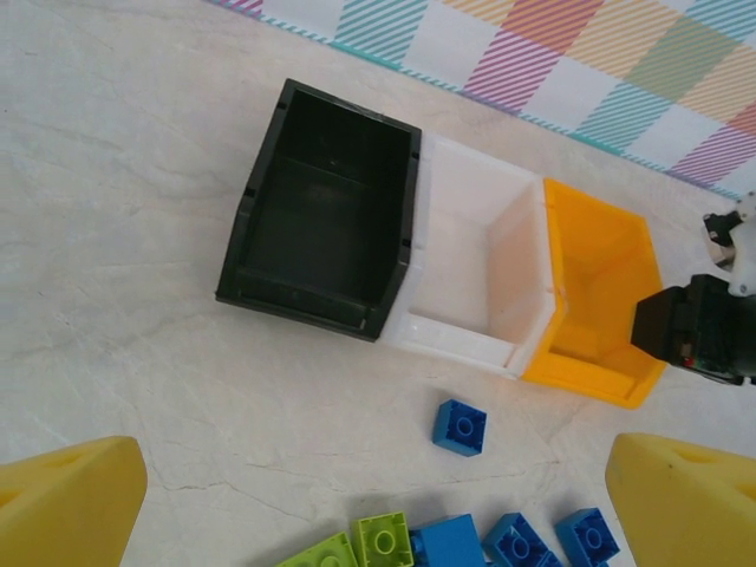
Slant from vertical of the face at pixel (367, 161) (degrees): 4
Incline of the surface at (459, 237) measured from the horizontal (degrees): 2
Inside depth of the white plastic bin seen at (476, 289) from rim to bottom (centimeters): 7.8
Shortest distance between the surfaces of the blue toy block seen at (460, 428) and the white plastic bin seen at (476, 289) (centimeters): 2.9
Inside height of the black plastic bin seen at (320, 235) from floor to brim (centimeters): 7.5
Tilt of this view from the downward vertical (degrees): 35
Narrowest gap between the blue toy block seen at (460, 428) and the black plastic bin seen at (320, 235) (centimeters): 7.3
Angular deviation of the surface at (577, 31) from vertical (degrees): 2
